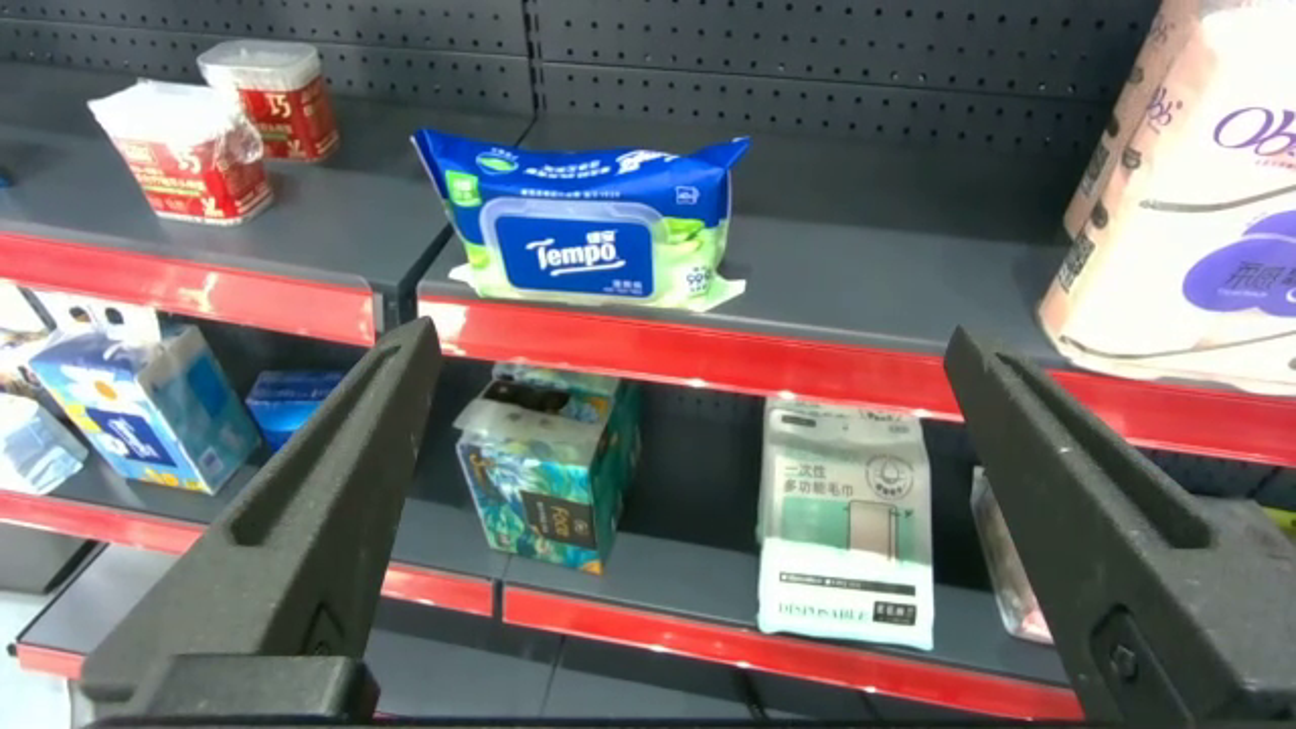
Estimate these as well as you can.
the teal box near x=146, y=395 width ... 0.201 metres.
